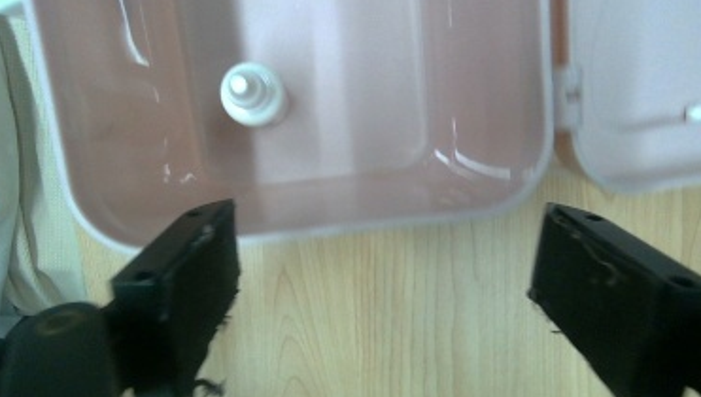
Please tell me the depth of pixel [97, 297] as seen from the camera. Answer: roughly 25.5 centimetres
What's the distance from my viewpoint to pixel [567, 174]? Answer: roughly 27.4 centimetres
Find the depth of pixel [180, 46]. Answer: roughly 23.9 centimetres
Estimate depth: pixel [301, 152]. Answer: roughly 25.5 centimetres
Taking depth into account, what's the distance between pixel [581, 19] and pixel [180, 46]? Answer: roughly 24.7 centimetres
